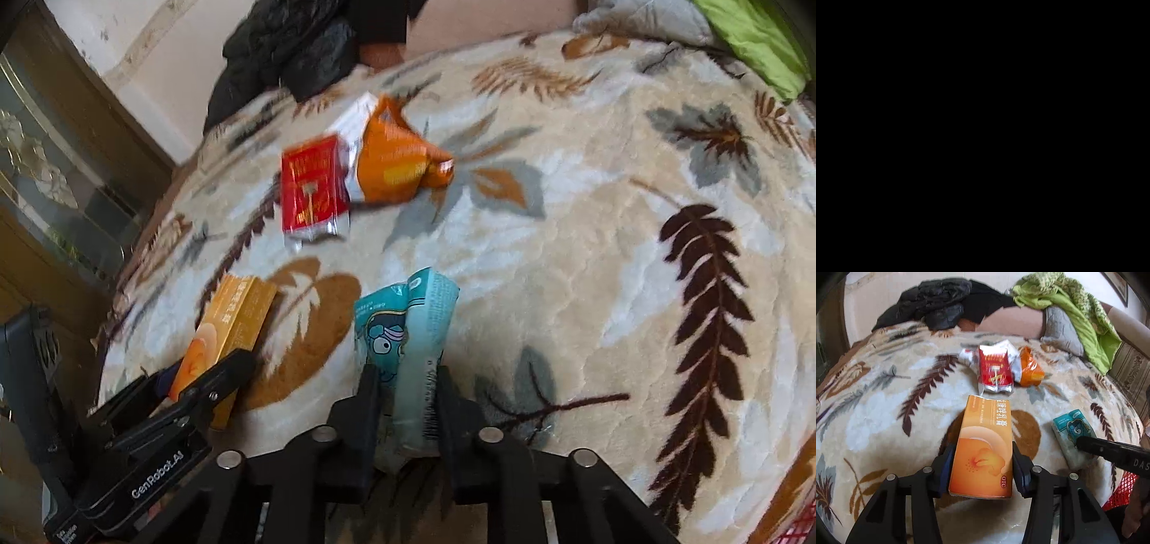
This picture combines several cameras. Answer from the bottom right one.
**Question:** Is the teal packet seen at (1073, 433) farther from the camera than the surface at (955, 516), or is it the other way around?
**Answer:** the teal packet seen at (1073, 433)

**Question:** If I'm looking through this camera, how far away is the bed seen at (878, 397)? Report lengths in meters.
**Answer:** 0.16 meters

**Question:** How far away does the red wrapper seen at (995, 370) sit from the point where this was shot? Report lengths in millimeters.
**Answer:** 203 millimeters

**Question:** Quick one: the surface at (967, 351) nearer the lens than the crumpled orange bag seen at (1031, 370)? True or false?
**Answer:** false

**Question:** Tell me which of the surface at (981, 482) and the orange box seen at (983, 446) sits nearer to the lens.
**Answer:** the surface at (981, 482)

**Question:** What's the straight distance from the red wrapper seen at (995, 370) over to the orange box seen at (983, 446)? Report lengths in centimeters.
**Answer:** 14 centimeters

